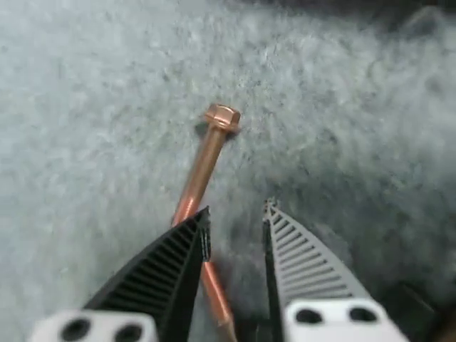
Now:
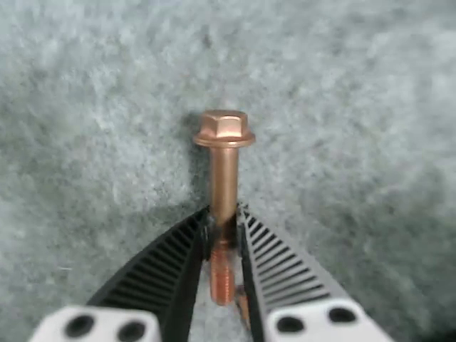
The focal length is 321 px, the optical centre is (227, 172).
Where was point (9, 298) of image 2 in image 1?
[49, 280]
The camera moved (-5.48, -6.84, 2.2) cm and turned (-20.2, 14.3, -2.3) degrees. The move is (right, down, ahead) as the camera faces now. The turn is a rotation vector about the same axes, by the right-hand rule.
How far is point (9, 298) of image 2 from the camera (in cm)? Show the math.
Same point in image 1: (49, 280)
Lens distortion: small
With the camera's turn undone = (49, 280) rotated by (20.2, -14.3, 2.3) degrees = (-64, 162)
Disparity in y = 162 - 298 = -136 px
Pixels from centre = 162 - 172 = -10 px
Depth = (focal length × move down - pixels from centre × move ahead) / disparity = (321 × (-6.84) - (-10) × 2.2) / (-136) = (-2195.64 - (-22)) / (-136) = -2173.64 / (-136) = 16.0 cm
